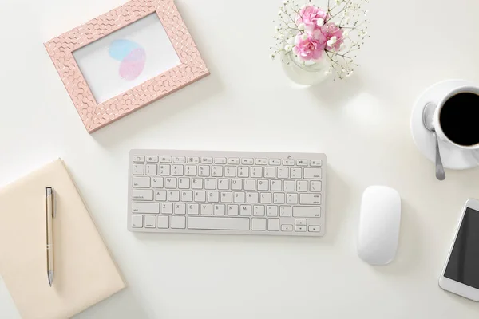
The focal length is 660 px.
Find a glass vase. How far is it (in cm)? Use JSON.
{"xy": [305, 70], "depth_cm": 92.6}
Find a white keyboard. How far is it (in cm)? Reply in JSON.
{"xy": [227, 193], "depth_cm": 95.8}
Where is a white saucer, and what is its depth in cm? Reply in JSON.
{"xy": [428, 137], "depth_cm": 95.1}
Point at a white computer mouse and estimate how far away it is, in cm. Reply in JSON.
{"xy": [379, 225], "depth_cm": 93.6}
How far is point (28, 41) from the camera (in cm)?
98.0
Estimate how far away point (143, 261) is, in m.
0.972
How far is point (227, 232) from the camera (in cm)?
95.9
